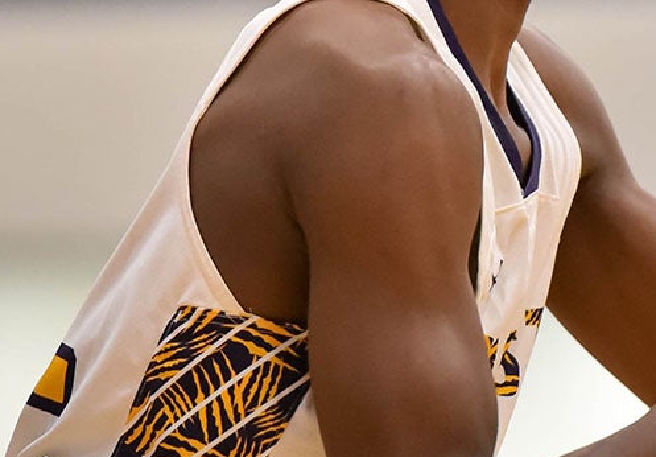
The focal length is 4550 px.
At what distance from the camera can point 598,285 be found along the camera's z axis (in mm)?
7391

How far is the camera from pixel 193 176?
6.05 metres

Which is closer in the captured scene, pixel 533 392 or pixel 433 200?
pixel 433 200

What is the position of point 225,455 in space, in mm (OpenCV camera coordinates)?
(-137, 301, 6073)

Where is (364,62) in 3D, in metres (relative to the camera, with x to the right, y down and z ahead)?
(0.05, -0.21, 5.78)

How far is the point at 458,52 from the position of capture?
20.6 ft

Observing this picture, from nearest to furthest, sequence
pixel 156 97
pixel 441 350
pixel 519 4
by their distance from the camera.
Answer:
pixel 441 350 → pixel 519 4 → pixel 156 97

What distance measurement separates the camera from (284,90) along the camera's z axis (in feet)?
19.2

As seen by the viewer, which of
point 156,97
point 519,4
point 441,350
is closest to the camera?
point 441,350

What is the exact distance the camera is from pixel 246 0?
19.6m

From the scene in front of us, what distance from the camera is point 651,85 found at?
64.7 ft

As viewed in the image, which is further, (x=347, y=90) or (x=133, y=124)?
(x=133, y=124)

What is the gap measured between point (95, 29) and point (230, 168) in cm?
1382

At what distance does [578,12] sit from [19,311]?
3271 millimetres

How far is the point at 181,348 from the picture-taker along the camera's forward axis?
609 cm

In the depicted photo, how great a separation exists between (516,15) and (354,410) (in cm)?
120

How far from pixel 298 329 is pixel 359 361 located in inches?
18.7

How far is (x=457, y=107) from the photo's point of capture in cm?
579

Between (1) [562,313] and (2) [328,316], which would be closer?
(2) [328,316]

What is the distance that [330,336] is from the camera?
18.4ft

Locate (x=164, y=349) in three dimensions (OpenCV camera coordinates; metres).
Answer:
(-0.22, 0.16, 6.12)

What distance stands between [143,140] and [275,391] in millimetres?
13886

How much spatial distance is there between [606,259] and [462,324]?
5.86 feet
